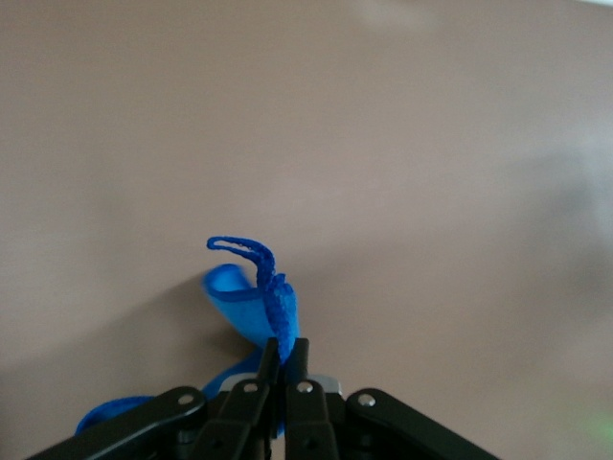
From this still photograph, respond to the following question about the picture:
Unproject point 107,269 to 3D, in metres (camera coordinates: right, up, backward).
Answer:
(-0.194, -0.034, -0.355)

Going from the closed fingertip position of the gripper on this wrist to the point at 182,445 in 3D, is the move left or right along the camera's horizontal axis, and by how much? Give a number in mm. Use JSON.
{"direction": "left", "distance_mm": 28}

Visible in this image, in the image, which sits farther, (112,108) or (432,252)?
(432,252)

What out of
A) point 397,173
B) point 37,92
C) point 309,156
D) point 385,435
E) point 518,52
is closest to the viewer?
point 385,435

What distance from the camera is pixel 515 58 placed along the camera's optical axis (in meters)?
0.705

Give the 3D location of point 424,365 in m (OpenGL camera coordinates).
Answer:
(0.161, -0.183, -0.516)

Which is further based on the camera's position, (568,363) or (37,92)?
(568,363)

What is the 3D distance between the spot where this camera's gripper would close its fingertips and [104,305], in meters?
0.262

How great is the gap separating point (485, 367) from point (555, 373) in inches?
7.13

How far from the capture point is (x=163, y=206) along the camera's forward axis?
0.385 metres

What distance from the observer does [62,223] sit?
0.343 m

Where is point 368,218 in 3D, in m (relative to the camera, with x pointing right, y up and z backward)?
(0.079, 0.022, -0.502)

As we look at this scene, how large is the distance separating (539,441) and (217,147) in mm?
678

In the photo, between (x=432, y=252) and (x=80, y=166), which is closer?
(x=80, y=166)

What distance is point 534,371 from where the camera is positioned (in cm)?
62.1

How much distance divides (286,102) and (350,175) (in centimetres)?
12.5

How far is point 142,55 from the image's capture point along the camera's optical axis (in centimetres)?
39.4

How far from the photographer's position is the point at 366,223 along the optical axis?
499 millimetres

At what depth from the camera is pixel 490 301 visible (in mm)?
592

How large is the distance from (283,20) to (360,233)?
29.4 cm

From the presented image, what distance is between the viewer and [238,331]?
39.9cm

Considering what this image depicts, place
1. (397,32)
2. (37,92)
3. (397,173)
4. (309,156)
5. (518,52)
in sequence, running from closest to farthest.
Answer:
(37,92), (309,156), (397,173), (397,32), (518,52)

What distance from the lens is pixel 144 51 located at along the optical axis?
0.395m

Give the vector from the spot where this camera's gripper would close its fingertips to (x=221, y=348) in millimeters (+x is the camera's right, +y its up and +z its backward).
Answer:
(-83, -59, -230)

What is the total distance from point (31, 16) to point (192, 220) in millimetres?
243

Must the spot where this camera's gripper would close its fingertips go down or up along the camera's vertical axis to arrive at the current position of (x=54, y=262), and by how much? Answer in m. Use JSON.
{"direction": "up", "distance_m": 0.037}

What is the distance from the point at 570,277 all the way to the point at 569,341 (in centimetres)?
11.9
